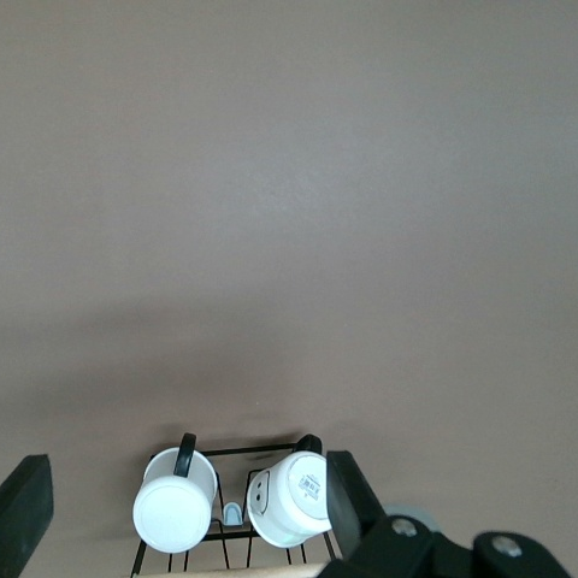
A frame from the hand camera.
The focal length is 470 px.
Compared with panning right, does panning the camera left carry less or more chance of the cup blocking the middle of the view?
Answer:
more
Does the left half of the photo contain more or less of the cup than the right half?
Answer:
more
